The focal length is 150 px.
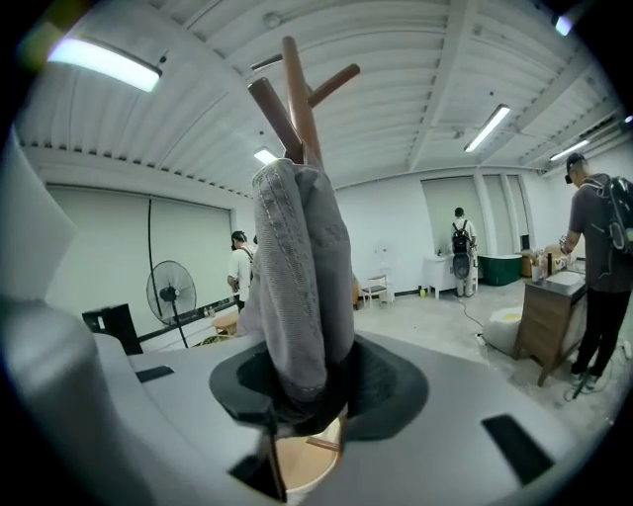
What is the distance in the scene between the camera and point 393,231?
3443 mm

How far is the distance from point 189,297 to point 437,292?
523.0cm

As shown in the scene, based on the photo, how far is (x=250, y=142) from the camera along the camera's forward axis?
1904 mm

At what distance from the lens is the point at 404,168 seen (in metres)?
3.07

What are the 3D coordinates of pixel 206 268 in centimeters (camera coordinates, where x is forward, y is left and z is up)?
(285.7, 251.0, -28.1)

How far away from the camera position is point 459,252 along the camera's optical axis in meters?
2.44

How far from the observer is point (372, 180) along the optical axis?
3.50 metres

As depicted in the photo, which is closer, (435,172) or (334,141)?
(334,141)

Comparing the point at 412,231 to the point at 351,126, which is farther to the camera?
the point at 412,231

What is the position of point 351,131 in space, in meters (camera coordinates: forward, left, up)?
(2.004, -0.512, 2.005)

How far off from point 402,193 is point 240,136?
3.57 metres

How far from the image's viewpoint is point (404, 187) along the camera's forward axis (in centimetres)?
327.2

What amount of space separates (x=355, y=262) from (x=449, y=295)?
7.844 ft

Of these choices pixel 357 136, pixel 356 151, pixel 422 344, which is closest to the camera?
pixel 422 344

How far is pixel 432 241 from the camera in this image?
10.378 feet

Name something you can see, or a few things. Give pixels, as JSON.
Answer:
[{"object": "grey cloth", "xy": [297, 266]}]

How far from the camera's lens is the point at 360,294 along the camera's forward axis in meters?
3.69

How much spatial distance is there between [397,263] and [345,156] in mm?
2701
